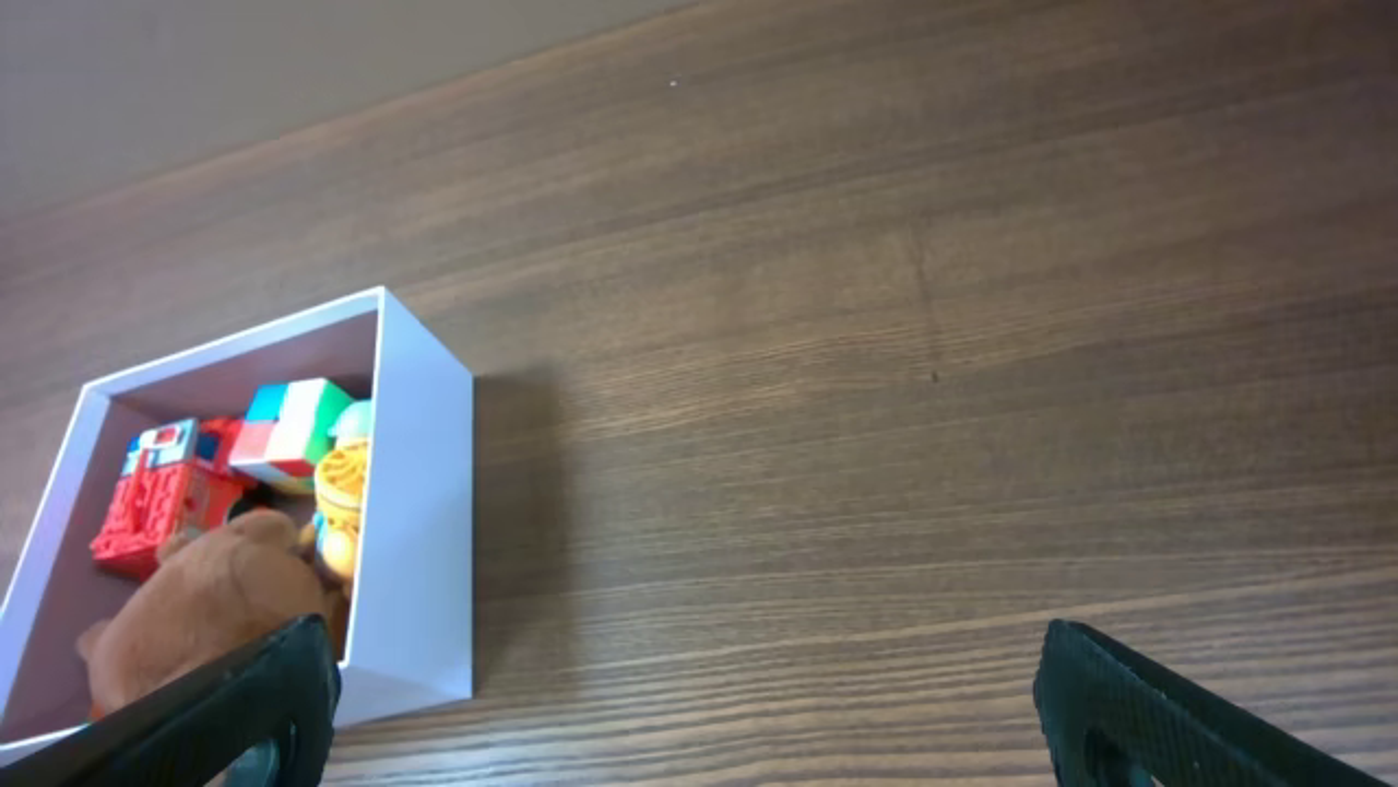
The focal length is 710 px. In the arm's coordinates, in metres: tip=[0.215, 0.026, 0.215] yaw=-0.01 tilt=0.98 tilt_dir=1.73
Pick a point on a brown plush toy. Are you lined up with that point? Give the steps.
Brown plush toy: at (230, 586)
Going straight down, the gripper lands at: (830, 755)
Offset right in the picture ≈ -0.249 m
Offset up in the picture ≈ 0.062 m
Picture right, in the arm's axes = (cos(yaw), sin(yaw)) = (cos(-0.01), sin(-0.01)) = (1.000, -0.010)
Picture up, in the arm's axes = (-sin(yaw), cos(yaw)) = (0.010, 1.000)
Move = offset right × picture right + offset up × picture up = -0.249 × (1.000, -0.010) + 0.062 × (0.010, 1.000) = (-0.248, 0.064) m
Target = tip + move = (0.215, 0.026) + (-0.248, 0.064) = (-0.033, 0.090) m
Distance to move = √((-0.248)² + 0.064²) = 0.256 m
Lined up (within 0.02 m)? 0.256 ≥ 0.02, so no
